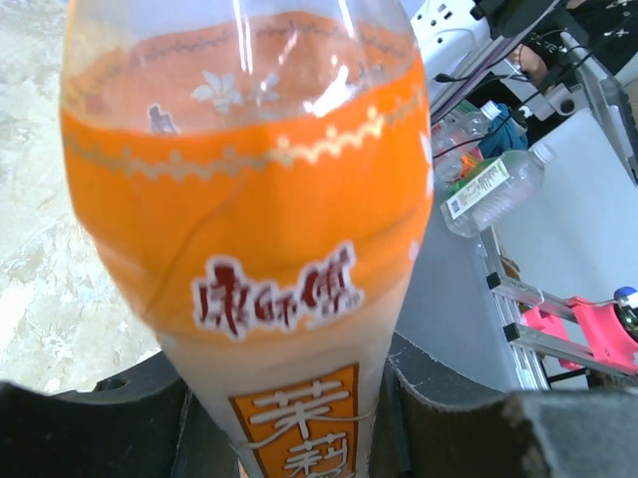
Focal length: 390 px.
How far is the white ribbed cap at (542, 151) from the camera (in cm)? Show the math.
Real size: about 4.4 cm
Opposite edges: (535, 144), (552, 161)
Apparent size = sqrt((552 - 535)^2 + (161 - 144)^2) = 24 px
Distance = focal length * real size / apparent size = 390 * 4.4 / 24 = 71.5 cm
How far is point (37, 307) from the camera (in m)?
0.330
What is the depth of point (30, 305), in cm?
32.9
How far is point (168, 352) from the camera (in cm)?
6.2
